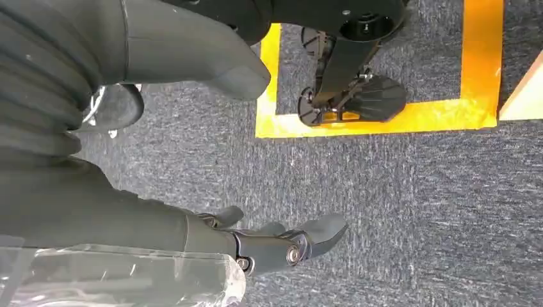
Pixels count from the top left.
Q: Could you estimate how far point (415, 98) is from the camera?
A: 55.1 cm.
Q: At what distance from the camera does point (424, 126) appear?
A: 53.8 cm.
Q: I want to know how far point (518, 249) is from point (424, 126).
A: 25.1 cm.
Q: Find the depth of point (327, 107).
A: 59.8 cm.
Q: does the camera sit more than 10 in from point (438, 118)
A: Yes.
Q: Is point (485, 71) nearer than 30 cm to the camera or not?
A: No.
